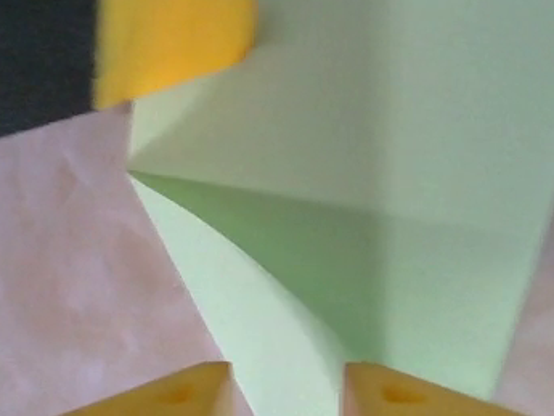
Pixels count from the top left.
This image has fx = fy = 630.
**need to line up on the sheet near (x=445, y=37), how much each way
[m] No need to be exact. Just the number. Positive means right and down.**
0.04, -0.03

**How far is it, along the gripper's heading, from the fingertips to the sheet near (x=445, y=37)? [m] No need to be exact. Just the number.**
0.07

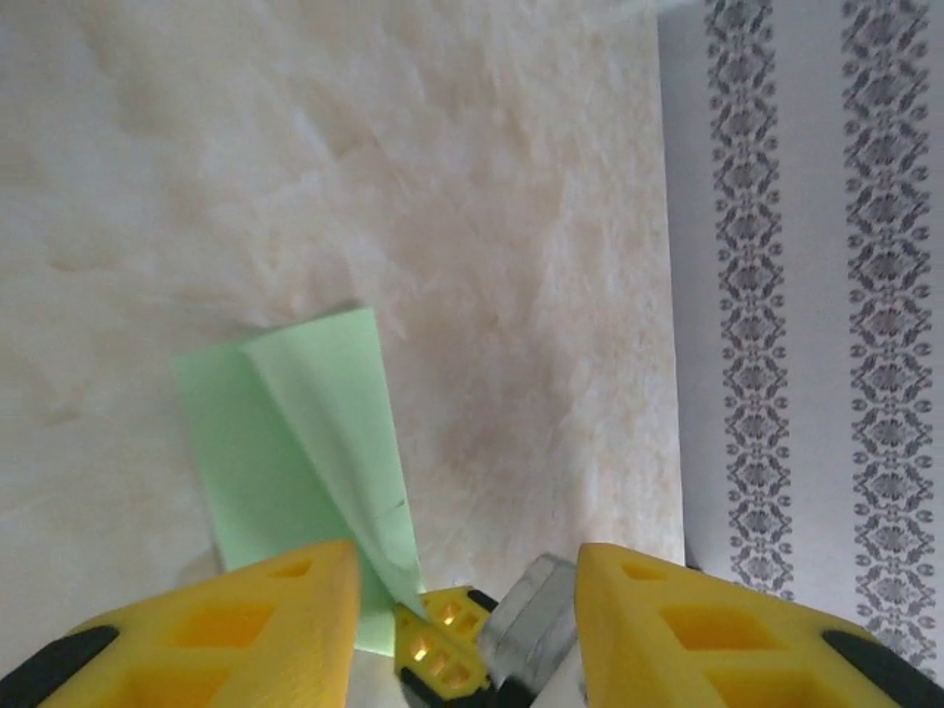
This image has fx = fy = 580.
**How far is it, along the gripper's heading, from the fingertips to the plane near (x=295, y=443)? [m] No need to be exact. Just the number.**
0.13

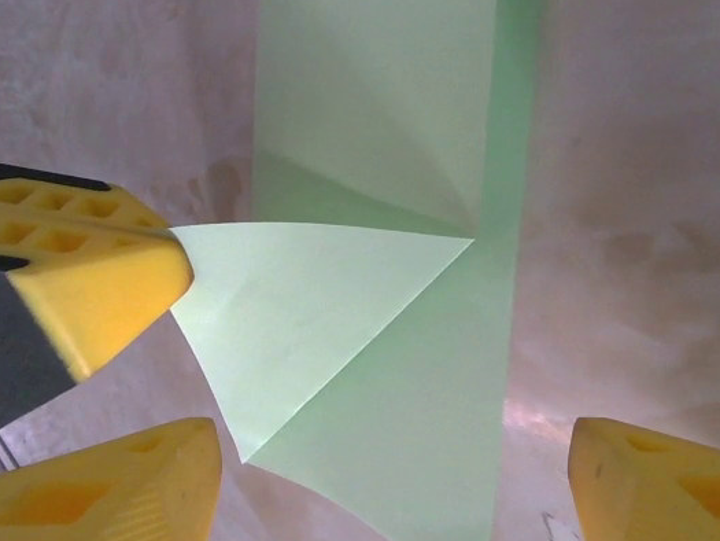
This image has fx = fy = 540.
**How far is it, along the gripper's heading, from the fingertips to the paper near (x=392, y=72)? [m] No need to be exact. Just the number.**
0.08

